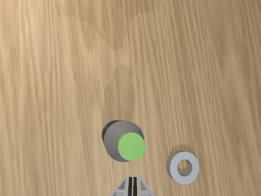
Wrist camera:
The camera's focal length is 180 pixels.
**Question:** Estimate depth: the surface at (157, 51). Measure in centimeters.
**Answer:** 38.4 centimeters

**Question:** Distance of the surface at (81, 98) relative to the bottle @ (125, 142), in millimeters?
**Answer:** 179 millimeters

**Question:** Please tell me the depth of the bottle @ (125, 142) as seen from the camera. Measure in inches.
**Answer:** 7.7 inches

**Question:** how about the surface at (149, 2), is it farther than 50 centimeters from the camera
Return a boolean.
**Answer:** false

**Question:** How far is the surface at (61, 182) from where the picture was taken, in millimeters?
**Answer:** 320 millimeters

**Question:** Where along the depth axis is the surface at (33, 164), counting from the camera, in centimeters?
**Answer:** 31.5 centimeters

